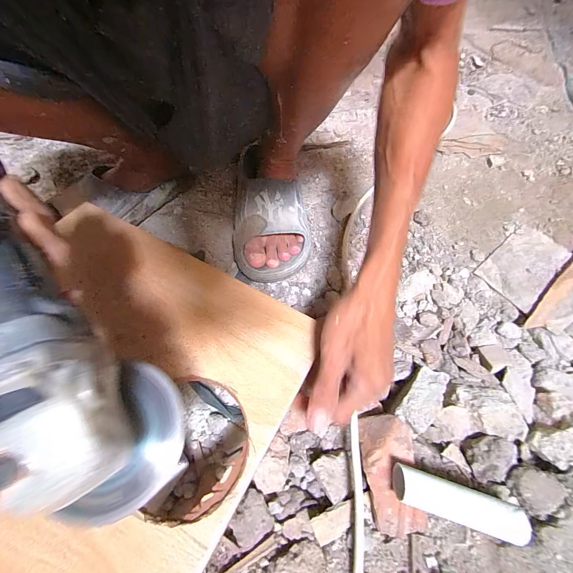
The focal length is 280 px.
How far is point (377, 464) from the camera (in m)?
0.29
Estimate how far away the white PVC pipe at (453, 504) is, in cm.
28.2
